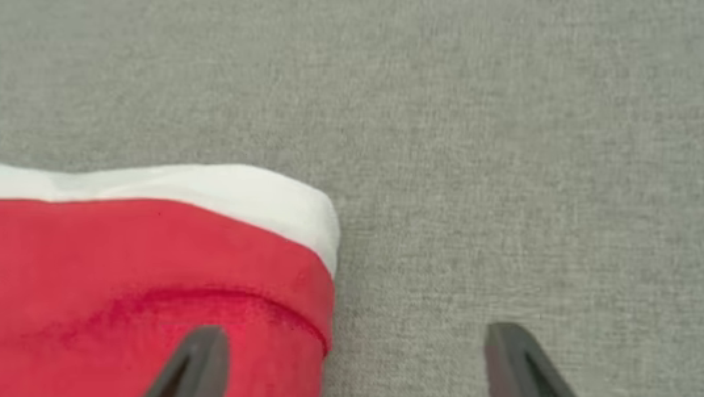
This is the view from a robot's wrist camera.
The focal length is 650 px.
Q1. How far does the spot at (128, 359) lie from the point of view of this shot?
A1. 0.153 m

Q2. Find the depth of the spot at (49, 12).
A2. 0.319 m

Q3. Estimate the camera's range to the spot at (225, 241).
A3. 0.161 m

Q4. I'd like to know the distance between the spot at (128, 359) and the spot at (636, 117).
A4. 0.165 m

